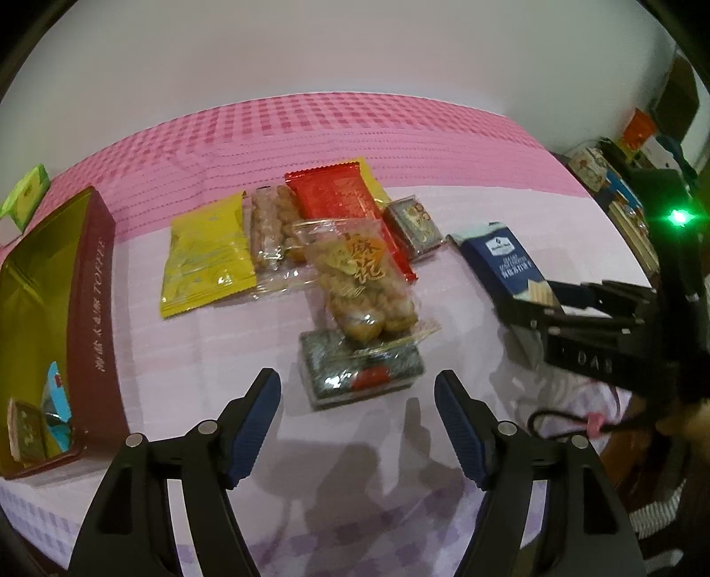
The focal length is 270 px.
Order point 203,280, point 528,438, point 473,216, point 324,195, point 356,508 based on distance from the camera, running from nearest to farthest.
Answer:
point 528,438, point 356,508, point 203,280, point 324,195, point 473,216

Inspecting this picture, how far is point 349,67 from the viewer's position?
1.131ft

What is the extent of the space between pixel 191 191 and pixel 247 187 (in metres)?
0.059

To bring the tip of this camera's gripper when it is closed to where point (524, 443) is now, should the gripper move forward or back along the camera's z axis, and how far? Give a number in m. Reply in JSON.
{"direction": "back", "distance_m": 0.069}

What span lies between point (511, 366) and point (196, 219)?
0.832 feet

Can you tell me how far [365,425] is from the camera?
13.8 cm

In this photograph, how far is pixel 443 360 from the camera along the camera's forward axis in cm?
16.3

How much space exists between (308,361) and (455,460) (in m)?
0.103

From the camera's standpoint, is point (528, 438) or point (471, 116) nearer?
point (528, 438)

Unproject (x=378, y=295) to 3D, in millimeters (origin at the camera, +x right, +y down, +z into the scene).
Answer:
(11, -3, 129)

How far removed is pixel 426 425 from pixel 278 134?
1.101ft

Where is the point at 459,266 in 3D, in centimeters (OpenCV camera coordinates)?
(8.2, -2.7, 20.3)

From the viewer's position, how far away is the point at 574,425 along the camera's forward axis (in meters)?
0.146

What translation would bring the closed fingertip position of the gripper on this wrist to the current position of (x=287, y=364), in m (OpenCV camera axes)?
(-0.038, 0.002, 0.020)

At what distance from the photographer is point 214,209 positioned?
0.581 ft

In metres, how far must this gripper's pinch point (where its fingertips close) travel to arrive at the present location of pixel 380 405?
0.031

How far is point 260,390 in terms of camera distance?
0.093 metres

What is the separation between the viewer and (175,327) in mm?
151

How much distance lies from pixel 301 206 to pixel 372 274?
0.085 meters

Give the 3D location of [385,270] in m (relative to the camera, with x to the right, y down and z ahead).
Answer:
(0.015, -0.015, 0.136)

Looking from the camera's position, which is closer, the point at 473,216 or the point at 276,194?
the point at 276,194

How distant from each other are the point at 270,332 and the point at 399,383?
8.1 centimetres

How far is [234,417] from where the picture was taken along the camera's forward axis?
0.077m

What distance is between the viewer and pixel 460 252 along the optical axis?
212 mm

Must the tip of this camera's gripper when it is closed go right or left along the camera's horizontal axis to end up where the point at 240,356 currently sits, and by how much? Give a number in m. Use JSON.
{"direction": "left", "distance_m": 0.067}

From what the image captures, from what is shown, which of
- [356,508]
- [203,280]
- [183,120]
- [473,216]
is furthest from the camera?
[183,120]
